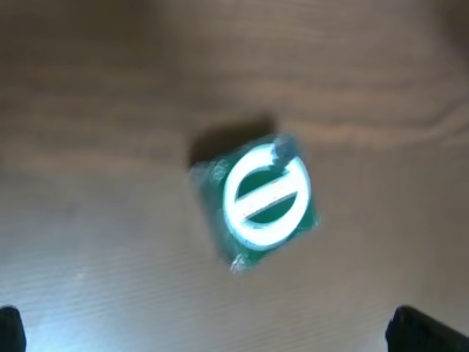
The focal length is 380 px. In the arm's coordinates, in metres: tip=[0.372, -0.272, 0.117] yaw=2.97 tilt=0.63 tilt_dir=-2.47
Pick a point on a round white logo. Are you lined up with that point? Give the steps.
Round white logo: pixel (260, 236)
Where the gripper would land if lowered vertically: (99, 257)
Offset right in the picture ≈ 0.086 m
Offset up in the picture ≈ 0.011 m
Picture right, in the arm's axes = (cos(yaw), sin(yaw)) = (cos(2.97), sin(2.97)) = (-0.985, 0.171)
Picture up, in the arm's axes = (-sin(yaw), cos(yaw)) = (-0.171, -0.985)
Move = offset right × picture right + offset up × picture up = 0.086 × (-0.985, 0.171) + 0.011 × (-0.171, -0.985) = (-0.087, 0.004) m
New position = tip + move = (0.372, -0.272) + (-0.087, 0.004) = (0.285, -0.268) m
Length of the move = √((-0.087)² + 0.004²) = 0.087 m
Lined up (within 0.02 m)? 0.087 ≥ 0.02, so no
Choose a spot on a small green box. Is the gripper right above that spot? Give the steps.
Small green box: pixel (252, 182)
Where the gripper would land if lowered vertically: (99, 257)
Offset right in the picture ≈ 0.081 m
Offset up in the picture ≈ 0.041 m
Picture right, in the arm's axes = (cos(yaw), sin(yaw)) = (cos(2.97), sin(2.97)) = (-0.985, 0.171)
Picture up, in the arm's axes = (-sin(yaw), cos(yaw)) = (-0.171, -0.985)
Move = offset right × picture right + offset up × picture up = 0.081 × (-0.985, 0.171) + 0.041 × (-0.171, -0.985) = (-0.087, -0.027) m
New position = tip + move = (0.372, -0.272) + (-0.087, -0.027) = (0.285, -0.299) m
Length of the move = √((-0.087)² + (-0.027)²) = 0.091 m
Lined up (within 0.02 m)? 0.091 ≥ 0.02, so no
